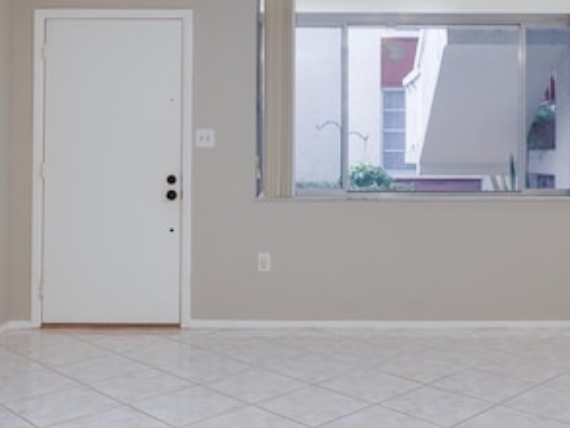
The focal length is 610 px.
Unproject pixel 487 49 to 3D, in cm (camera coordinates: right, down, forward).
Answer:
(137, -111, 396)

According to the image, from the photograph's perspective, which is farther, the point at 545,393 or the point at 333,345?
the point at 333,345

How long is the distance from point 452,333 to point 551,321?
2.20 ft

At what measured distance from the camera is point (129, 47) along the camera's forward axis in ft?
13.0

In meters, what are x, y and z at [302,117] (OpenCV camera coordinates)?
(0.12, -0.64, 4.03)

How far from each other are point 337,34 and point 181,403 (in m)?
2.47

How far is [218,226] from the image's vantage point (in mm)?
4001

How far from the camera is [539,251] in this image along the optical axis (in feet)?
12.7

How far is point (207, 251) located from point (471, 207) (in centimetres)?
173

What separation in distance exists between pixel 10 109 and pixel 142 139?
0.85m

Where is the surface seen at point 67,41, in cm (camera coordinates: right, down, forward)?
(-139, -111, 399)

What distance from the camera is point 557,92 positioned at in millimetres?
3911

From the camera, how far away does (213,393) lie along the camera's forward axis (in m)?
2.93

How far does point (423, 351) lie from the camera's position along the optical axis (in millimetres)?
3514

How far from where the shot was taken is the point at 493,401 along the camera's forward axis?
8.99 feet

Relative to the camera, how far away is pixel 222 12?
3891mm

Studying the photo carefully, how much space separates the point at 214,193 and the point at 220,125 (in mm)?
438

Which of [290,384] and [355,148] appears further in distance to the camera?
[355,148]

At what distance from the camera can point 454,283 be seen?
394cm

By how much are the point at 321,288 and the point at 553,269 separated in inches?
59.1
